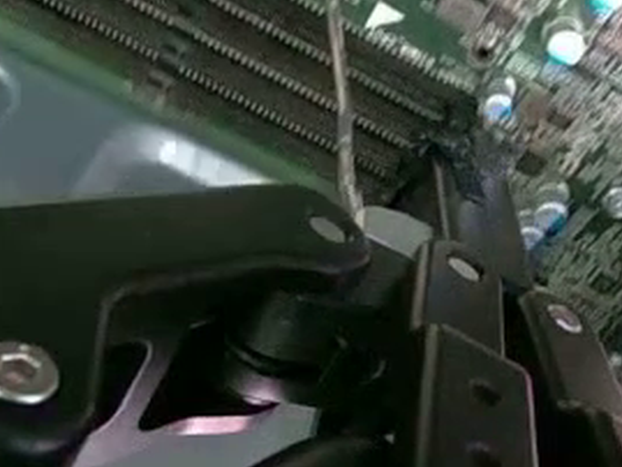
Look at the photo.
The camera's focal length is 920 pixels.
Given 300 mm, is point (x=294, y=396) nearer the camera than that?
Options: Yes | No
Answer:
Yes
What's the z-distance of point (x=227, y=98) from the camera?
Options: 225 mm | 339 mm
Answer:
225 mm
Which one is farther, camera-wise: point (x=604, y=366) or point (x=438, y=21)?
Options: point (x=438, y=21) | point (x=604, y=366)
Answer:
point (x=438, y=21)
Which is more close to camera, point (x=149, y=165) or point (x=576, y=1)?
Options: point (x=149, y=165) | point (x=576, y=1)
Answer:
point (x=576, y=1)
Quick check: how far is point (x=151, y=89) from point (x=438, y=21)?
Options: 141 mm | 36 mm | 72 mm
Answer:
72 mm
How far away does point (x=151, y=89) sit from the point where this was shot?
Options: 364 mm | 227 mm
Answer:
227 mm
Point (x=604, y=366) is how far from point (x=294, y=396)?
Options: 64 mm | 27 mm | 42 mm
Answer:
42 mm
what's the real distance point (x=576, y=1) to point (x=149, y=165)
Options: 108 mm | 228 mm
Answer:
108 mm
